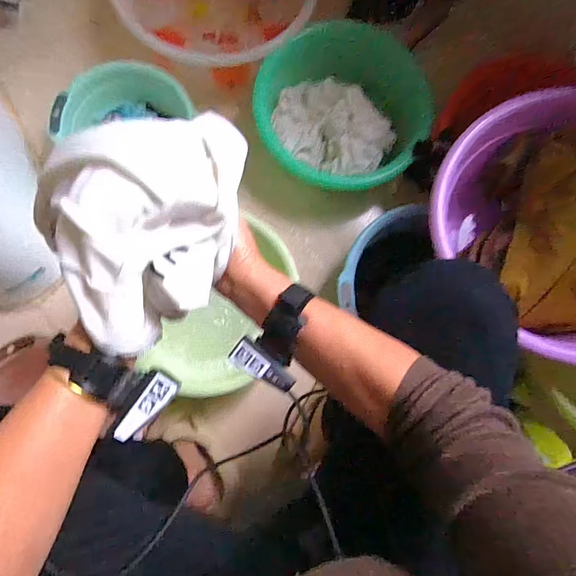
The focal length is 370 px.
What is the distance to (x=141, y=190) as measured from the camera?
0.947 feet

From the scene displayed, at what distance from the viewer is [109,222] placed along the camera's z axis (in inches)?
11.11

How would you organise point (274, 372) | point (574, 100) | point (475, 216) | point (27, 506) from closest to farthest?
point (27, 506)
point (274, 372)
point (574, 100)
point (475, 216)

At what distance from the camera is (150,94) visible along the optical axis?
0.75 metres

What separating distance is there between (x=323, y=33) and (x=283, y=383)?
2.225 ft

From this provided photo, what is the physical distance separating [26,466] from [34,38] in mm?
907

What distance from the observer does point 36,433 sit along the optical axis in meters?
0.28

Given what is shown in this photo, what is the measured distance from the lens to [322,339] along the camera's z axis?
0.34 metres

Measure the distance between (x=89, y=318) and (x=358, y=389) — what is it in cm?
23.2

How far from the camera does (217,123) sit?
314 millimetres

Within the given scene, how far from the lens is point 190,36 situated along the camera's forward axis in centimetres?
78.5

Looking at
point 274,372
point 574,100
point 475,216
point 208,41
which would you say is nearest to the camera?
point 274,372

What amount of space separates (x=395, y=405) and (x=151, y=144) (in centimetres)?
28.9

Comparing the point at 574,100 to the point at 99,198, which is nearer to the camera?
the point at 99,198

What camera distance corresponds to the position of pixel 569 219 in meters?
0.52

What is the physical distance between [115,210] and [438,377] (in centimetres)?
28.4

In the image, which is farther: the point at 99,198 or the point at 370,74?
the point at 370,74

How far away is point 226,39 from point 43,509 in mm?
865

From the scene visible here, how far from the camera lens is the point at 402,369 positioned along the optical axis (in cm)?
31.1

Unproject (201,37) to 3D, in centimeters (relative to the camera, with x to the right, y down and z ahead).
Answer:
(-18.2, -52.9, 79.0)

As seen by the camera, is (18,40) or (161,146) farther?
(18,40)

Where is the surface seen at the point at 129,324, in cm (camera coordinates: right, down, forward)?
(-13.5, 3.1, 31.7)

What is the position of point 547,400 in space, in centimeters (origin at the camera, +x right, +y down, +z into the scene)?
(43.3, 18.9, 62.5)
